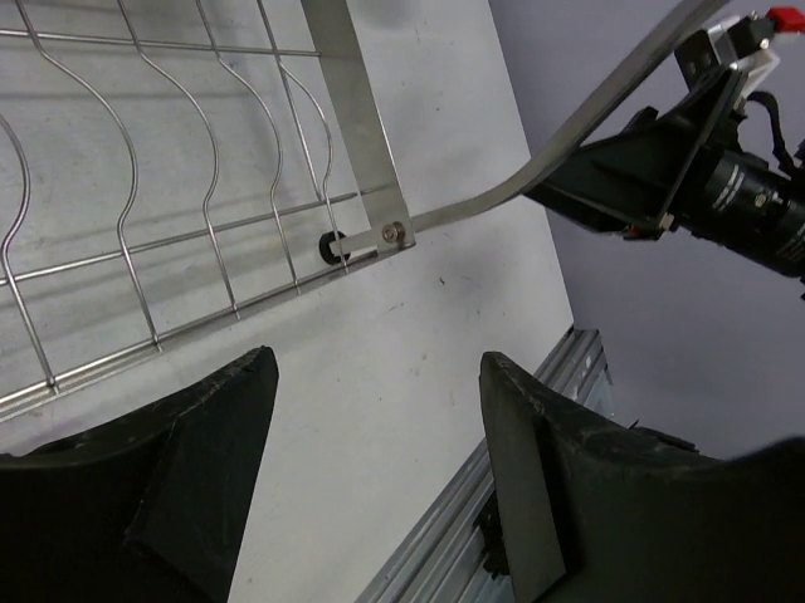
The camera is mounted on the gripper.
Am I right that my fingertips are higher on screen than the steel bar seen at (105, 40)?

no

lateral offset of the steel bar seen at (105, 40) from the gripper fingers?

left 13.4 cm

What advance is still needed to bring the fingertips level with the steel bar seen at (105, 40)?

about 16.5 cm

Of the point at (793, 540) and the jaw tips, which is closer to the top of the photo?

the jaw tips

